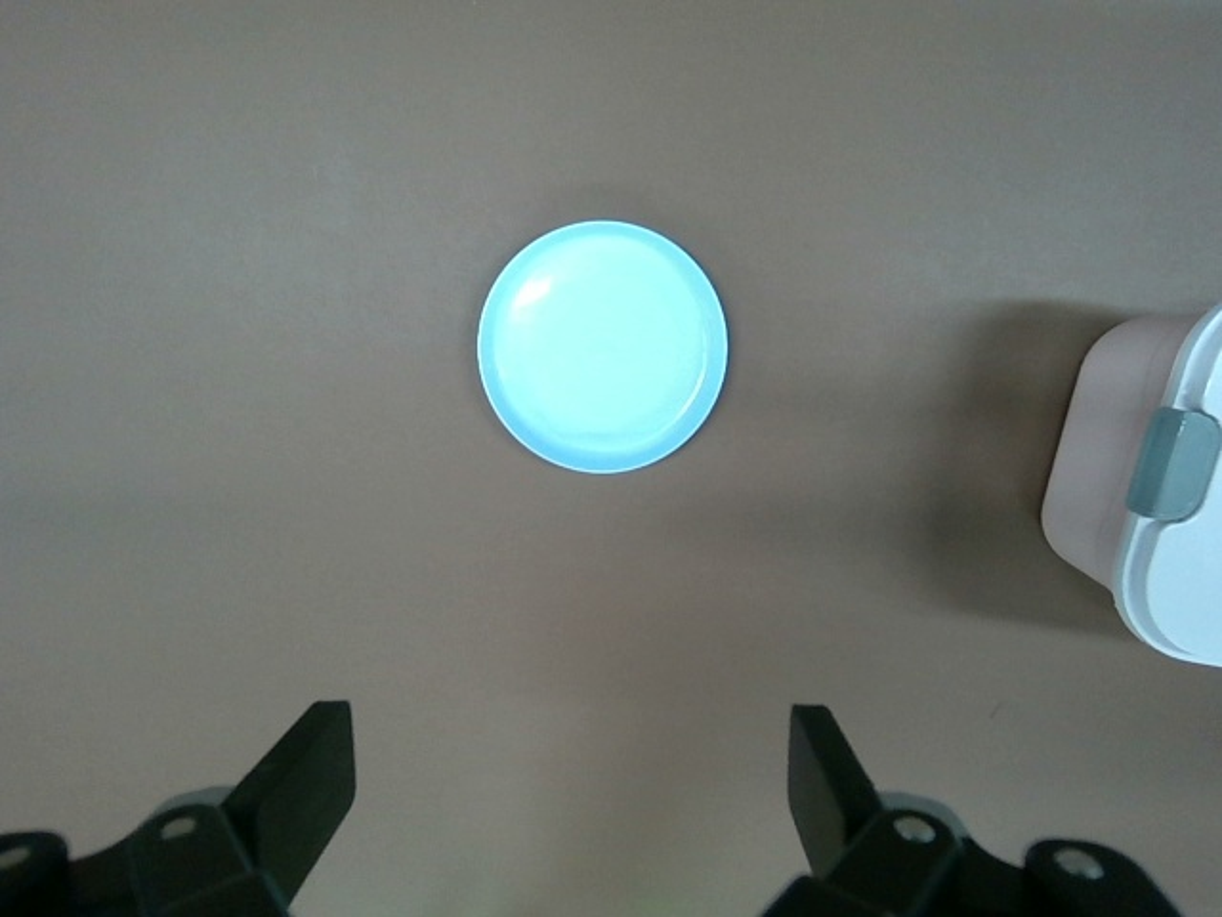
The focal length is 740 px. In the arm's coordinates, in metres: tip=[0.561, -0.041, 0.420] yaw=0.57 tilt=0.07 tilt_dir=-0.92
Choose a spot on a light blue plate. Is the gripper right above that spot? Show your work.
Light blue plate: at (604, 348)
Where the gripper would land: (600, 462)
Offset right in the image: about 0.006 m
Offset up in the image: about 0.087 m
Image right, in the arm's axes = (cos(yaw), sin(yaw)) = (cos(0.57), sin(0.57)) = (0.842, 0.540)
Image up, in the arm's axes = (-sin(yaw), cos(yaw)) = (-0.540, 0.842)
Move = offset right * image right + offset up * image up = 0.006 * (0.842, 0.540) + 0.087 * (-0.540, 0.842) = (-0.042, 0.076) m
Target = tip + move = (0.561, -0.041) + (-0.042, 0.076) = (0.519, 0.035) m
Distance to move = sqrt((-0.042)^2 + 0.076^2) = 0.087 m
Lined up (within 0.02 m)? 0.087 >= 0.02, so no
